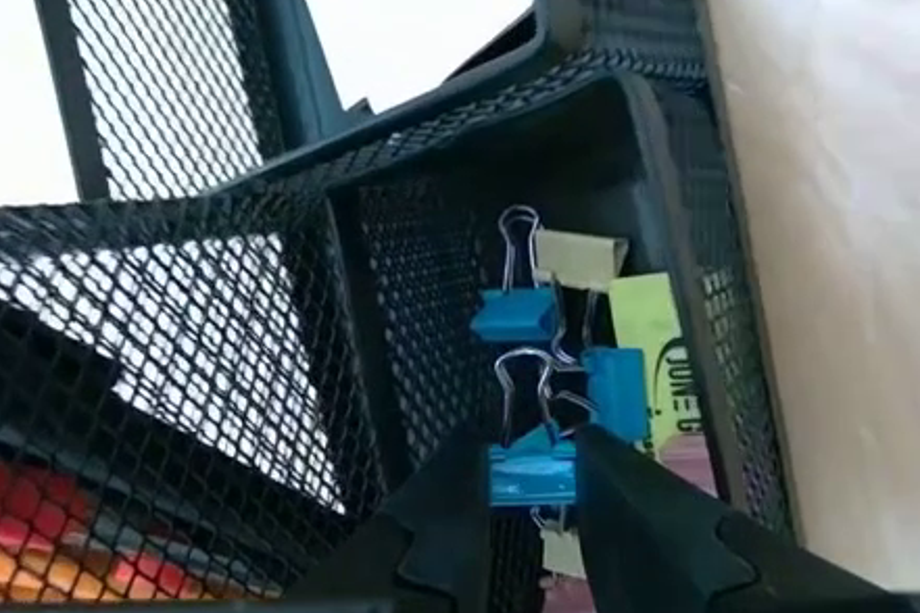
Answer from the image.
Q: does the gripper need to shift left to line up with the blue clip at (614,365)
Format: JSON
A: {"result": false}
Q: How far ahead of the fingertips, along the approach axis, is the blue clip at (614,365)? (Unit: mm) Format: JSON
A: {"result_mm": 18}
